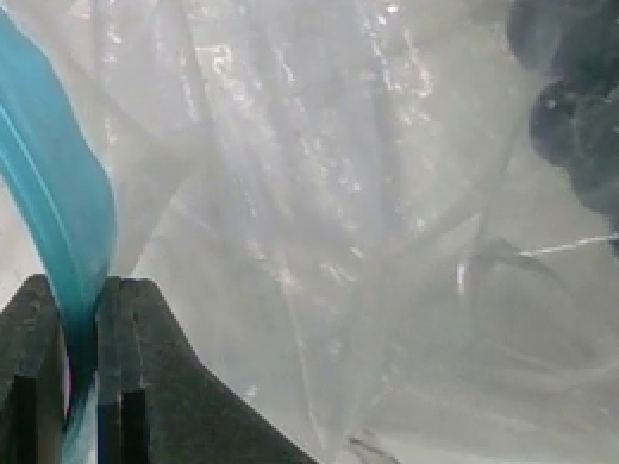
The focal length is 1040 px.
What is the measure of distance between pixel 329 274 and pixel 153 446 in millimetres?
188

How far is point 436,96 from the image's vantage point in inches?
9.74

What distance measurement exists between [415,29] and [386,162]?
3.3cm

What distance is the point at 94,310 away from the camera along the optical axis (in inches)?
5.18

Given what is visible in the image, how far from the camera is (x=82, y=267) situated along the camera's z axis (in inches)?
5.19

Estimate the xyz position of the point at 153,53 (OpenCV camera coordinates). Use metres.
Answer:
(-0.043, -0.049, 0.280)

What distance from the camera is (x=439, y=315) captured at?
258 mm

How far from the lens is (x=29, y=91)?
135 mm

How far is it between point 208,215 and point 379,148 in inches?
2.09

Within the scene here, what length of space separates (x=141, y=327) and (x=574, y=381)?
15.0cm

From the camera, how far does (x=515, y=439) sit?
10.17 inches

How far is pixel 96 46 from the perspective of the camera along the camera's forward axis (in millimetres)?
285

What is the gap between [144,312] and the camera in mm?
124

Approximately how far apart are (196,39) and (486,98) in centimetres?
8.0

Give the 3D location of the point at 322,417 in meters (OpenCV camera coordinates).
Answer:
(0.002, 0.049, 0.281)

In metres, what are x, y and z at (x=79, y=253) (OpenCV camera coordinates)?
(-0.030, 0.003, 0.132)

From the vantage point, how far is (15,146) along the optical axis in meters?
0.129
